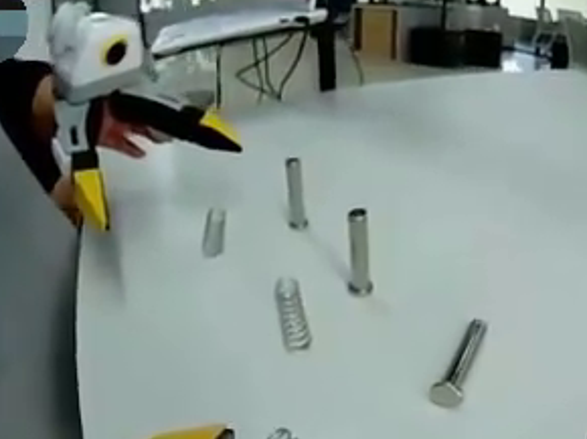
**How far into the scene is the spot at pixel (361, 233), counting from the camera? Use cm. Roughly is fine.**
25 cm.

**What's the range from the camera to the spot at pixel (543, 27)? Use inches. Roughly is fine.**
170 in.

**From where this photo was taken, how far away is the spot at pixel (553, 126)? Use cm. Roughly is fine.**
54 cm.

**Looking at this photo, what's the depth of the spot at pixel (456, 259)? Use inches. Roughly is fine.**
11 in.

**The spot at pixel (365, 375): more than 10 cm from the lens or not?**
Yes.

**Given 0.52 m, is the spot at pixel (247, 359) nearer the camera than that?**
Yes.

